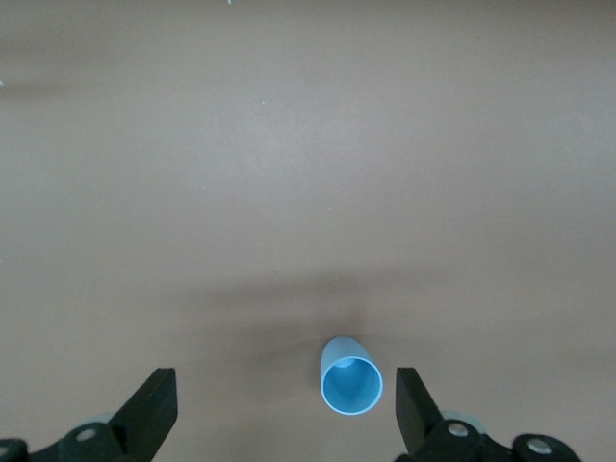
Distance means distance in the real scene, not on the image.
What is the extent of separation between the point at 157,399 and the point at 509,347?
23.55 inches

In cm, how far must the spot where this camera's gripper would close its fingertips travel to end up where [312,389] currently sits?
44.7

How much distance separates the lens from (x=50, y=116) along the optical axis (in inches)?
19.59

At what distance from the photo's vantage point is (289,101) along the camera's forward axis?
51.4 centimetres

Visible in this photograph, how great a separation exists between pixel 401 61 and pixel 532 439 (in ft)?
1.69

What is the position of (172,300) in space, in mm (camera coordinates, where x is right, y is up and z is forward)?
(-202, -96, 543)

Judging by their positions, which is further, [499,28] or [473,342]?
[473,342]

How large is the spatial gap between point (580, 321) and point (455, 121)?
0.38m

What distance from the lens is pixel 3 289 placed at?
526mm

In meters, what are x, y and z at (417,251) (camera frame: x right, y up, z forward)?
(0.159, -0.025, 0.557)

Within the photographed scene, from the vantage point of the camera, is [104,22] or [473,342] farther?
[473,342]

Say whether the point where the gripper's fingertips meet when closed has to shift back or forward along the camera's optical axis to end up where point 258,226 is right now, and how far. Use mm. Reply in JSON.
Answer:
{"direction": "forward", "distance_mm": 373}

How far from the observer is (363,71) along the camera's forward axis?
20.27 inches

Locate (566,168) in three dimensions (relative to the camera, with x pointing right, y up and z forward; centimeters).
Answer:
(38.2, 9.9, 55.4)

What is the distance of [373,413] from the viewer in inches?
23.06

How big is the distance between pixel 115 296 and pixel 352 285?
1.140ft

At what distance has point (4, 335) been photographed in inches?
21.05

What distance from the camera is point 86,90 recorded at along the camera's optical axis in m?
0.50

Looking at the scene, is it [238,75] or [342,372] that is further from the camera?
[342,372]

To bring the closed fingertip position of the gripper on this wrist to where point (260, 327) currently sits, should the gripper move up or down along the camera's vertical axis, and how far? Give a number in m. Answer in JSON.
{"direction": "down", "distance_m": 0.077}

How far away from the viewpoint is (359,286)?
1.839 feet

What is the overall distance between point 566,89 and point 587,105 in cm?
4.0

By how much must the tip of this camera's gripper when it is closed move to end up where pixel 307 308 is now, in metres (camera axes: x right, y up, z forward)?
(0.005, -0.048, 0.396)

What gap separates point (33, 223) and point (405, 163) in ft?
1.75

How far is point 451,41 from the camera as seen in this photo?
0.52 meters
